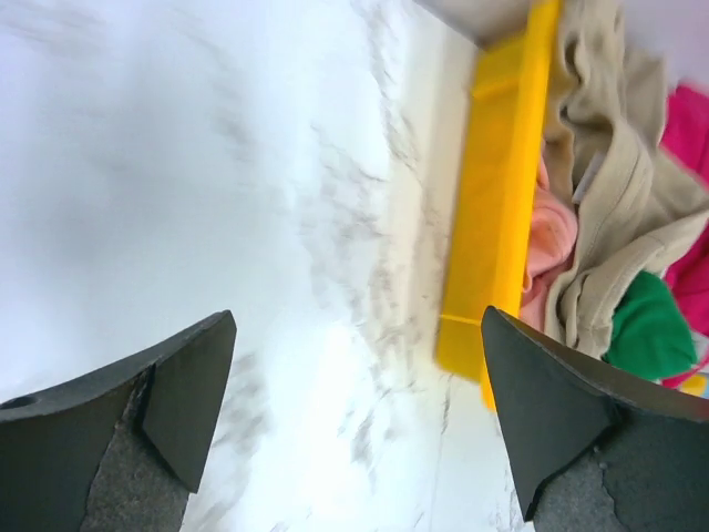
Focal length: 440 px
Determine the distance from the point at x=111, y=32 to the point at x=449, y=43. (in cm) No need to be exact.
20 cm
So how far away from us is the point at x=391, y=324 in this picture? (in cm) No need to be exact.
26 cm
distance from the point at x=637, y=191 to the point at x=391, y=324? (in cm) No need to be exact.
15 cm
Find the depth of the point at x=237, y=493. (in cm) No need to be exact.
21 cm
